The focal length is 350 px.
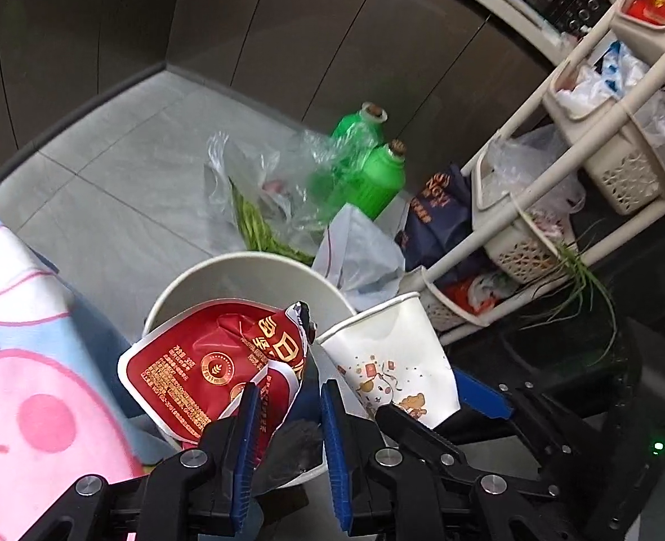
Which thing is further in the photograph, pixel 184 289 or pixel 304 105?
pixel 304 105

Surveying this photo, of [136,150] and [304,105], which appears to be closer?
[136,150]

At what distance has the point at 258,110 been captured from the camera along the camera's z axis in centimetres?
115.1

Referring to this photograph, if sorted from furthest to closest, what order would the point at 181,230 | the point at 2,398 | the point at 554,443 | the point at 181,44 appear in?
the point at 181,44, the point at 181,230, the point at 554,443, the point at 2,398

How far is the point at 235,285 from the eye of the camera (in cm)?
31.7

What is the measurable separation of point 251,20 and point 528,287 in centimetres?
108.8

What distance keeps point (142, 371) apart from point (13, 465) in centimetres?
8.0

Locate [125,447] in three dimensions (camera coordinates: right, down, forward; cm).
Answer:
(-8.5, 7.3, 11.1)

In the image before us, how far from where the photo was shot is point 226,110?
1.099 meters

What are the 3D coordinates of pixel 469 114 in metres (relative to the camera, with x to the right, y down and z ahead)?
(0.417, -0.474, 0.909)

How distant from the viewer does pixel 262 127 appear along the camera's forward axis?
1.118 m

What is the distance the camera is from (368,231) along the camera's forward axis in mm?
712

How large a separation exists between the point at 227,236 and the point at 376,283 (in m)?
0.391

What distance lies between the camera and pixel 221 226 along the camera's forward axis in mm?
853

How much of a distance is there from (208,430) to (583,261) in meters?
0.719

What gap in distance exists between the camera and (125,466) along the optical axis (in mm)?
107

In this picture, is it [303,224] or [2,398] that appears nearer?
[2,398]

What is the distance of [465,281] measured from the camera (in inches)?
31.75

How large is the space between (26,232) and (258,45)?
0.888 meters

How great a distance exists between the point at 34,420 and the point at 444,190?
32.92 inches

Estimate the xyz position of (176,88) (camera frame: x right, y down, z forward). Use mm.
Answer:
(-546, -693, 1062)

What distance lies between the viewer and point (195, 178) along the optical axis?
89.6 cm

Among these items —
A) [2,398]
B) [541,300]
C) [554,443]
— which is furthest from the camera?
[541,300]
